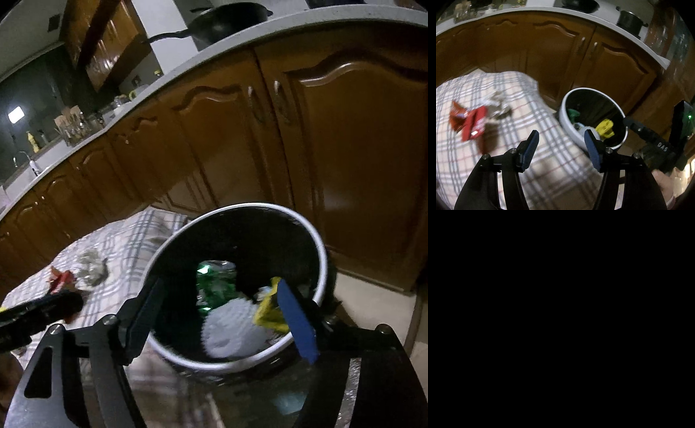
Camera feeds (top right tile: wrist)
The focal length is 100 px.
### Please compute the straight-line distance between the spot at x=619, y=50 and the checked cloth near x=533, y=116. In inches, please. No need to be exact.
21

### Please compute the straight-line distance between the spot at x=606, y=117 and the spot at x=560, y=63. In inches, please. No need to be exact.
17

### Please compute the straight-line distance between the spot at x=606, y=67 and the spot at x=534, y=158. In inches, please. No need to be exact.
22

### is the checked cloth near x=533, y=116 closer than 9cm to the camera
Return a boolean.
false

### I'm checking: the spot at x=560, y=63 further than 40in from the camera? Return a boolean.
false

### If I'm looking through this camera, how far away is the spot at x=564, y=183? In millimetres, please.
126

